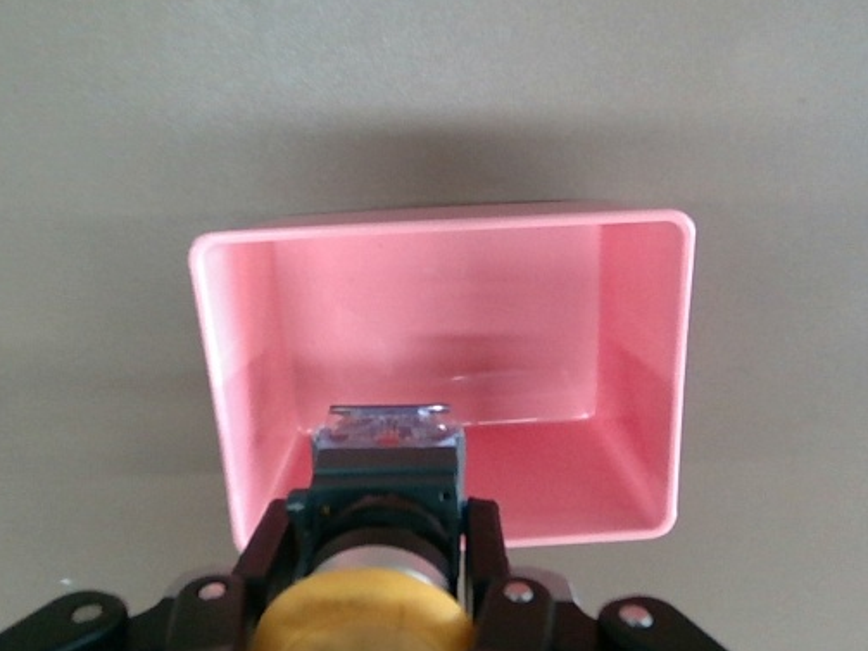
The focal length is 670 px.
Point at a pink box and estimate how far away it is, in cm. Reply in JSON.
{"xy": [535, 316], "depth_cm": 27.2}
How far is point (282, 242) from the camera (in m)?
0.259
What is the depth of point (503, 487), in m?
0.248
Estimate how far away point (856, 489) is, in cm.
30.1
